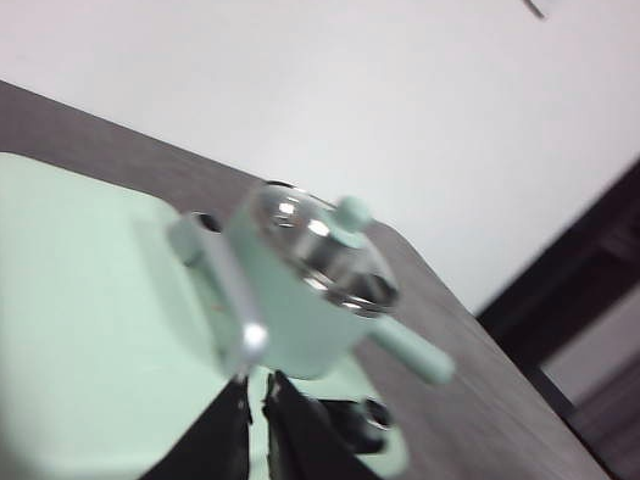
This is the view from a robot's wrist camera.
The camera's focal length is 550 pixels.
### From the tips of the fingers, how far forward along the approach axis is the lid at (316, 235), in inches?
12.9

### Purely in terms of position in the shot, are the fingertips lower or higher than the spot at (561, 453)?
higher

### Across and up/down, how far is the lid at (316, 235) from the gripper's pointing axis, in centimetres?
4.6 right / 7.2 down

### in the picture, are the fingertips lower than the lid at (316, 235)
yes

